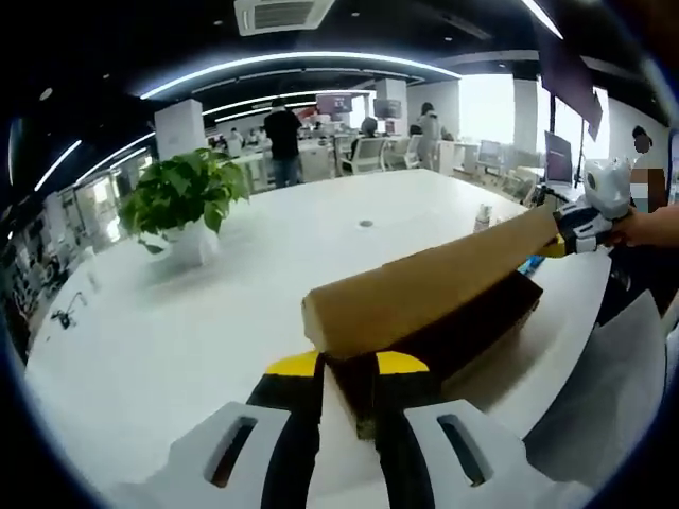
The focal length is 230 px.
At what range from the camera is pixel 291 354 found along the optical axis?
11.26 inches

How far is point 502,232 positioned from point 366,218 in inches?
20.19

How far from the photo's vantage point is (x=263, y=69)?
3339mm

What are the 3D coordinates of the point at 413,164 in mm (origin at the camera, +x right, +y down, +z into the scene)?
(1013, -1360, 3196)

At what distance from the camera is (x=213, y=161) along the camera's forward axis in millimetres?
469

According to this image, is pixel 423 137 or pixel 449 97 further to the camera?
pixel 449 97

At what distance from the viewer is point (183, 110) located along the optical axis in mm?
3279

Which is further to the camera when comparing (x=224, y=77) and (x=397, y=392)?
(x=224, y=77)

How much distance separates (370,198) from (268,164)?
2407 millimetres

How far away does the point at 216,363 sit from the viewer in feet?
0.87

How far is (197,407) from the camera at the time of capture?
0.20 metres

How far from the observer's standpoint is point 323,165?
3057 millimetres

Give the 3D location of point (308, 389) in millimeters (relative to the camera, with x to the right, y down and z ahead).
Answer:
(-15, 53, 74)

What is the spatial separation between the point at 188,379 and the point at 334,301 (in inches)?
12.34

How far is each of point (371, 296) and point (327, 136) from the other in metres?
3.57

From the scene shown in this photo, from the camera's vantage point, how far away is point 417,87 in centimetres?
493.8

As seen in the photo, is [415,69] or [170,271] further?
[415,69]

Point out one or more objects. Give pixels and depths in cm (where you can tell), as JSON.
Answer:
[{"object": "box", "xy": [456, 339]}, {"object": "lid", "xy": [424, 286], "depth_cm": 11.9}, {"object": "plant", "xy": [175, 202], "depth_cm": 36.5}, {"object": "white counter", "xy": [159, 339]}]
